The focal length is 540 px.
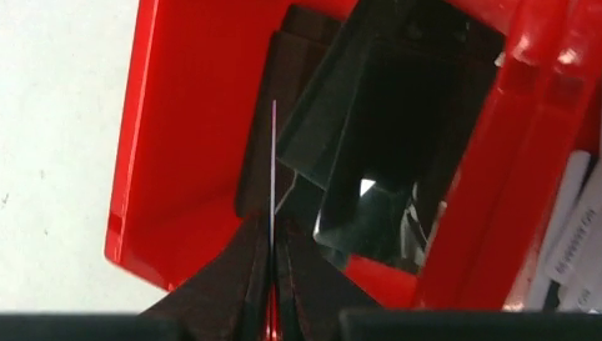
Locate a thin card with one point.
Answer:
(274, 158)

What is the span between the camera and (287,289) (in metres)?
0.091

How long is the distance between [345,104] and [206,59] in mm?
55

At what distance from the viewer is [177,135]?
0.654 feet

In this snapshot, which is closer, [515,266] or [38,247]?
[515,266]

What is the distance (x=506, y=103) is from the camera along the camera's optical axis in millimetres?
125

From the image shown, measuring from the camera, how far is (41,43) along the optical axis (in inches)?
12.34

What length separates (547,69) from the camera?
0.119 m

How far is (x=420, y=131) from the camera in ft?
0.674

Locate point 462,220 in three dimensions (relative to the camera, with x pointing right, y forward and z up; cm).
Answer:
(4.0, 13.5, -1.2)

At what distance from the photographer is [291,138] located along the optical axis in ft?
0.723

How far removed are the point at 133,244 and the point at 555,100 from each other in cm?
14.9

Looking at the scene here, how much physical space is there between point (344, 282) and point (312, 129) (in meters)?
0.128

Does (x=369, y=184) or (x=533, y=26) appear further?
(x=369, y=184)

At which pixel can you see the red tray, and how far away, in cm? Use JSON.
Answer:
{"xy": [195, 44], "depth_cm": 18.6}

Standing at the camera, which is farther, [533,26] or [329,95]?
[329,95]

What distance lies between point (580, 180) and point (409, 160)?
58mm

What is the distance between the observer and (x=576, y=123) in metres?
0.118

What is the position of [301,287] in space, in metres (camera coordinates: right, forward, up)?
(0.000, 0.090, -0.019)
